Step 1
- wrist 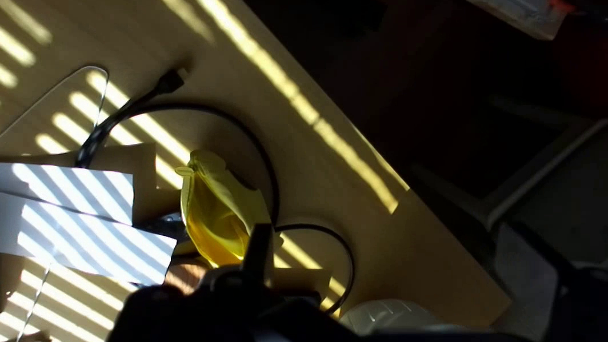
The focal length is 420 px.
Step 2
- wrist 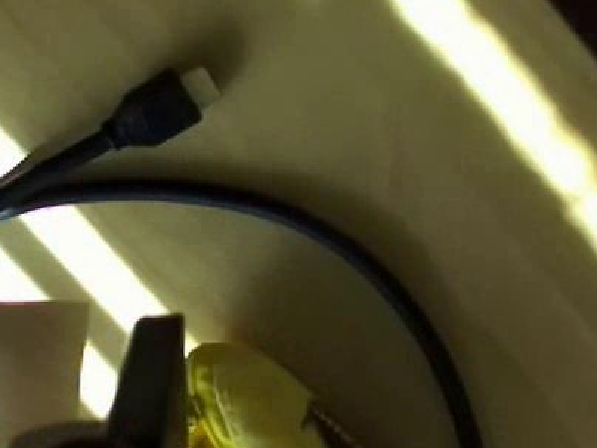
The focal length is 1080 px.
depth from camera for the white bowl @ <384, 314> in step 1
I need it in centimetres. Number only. 56.8
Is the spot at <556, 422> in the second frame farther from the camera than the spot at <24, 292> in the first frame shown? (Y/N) N
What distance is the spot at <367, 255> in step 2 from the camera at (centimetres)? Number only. 37.9
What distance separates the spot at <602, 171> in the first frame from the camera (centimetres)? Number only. 118.1
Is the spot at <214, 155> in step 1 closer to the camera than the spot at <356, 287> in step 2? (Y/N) N
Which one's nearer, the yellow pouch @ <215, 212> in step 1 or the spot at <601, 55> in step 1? yellow pouch @ <215, 212> in step 1
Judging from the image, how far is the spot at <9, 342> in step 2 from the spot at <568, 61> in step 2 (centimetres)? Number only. 22.0
